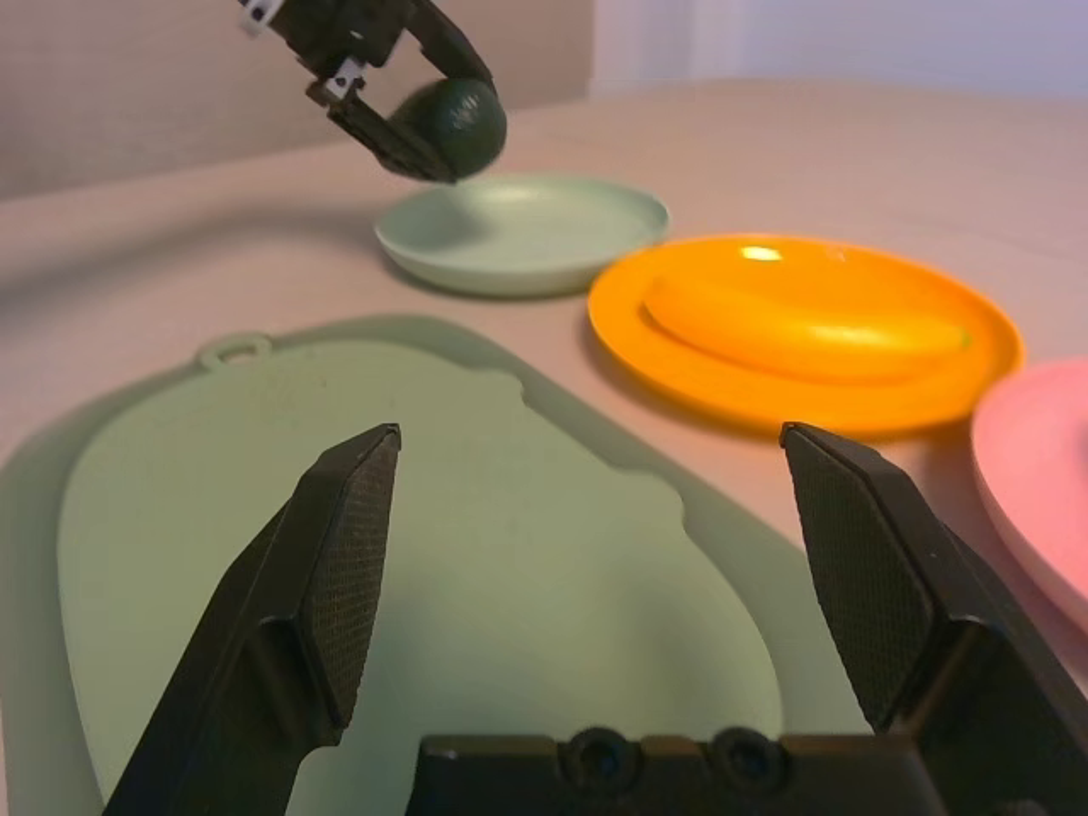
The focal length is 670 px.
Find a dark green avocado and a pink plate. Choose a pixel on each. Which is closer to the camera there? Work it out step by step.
Dark green avocado: at (454, 114), depth ≈ 38.7 cm
Pink plate: at (1029, 432), depth ≈ 26.8 cm
Comparison: 26.8 < 38.7
Closer: pink plate
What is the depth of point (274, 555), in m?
0.088
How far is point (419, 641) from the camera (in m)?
0.213
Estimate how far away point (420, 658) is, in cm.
20.8
